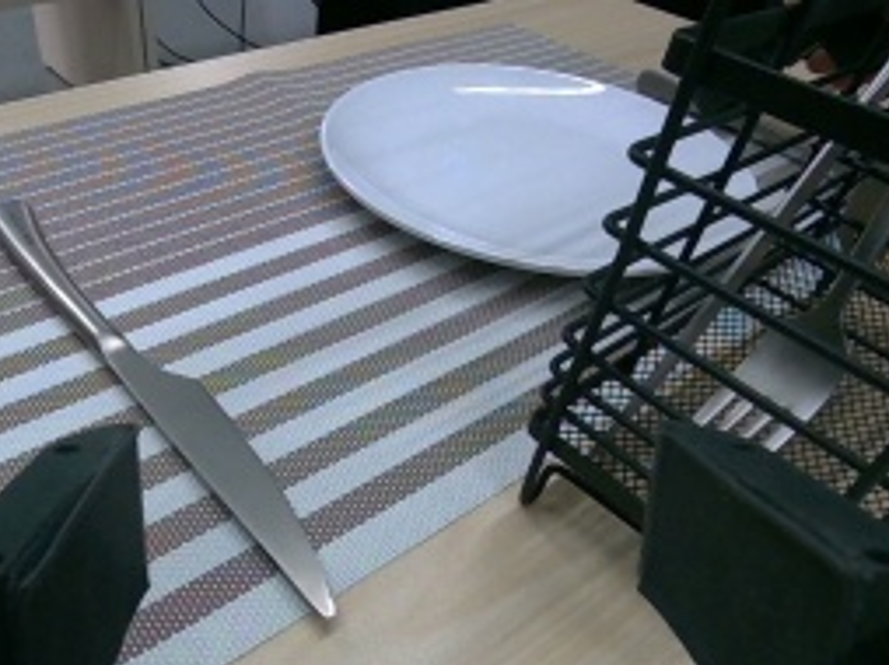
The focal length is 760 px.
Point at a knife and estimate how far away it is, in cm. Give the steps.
Location: (194, 421)
Endpoints: (154, 419), (197, 383)
Apparent size = sqrt((197 - 154)^2 + (419 - 383)^2) = 56 px
Physical size: about 1.9 cm
Depth = focal length * physical size / apparent size = 760 * 1.9 / 56 = 25.8 cm
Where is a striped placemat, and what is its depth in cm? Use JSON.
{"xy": [369, 341], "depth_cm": 27.7}
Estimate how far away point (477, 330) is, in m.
0.286
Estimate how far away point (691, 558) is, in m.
0.088
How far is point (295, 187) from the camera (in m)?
0.352
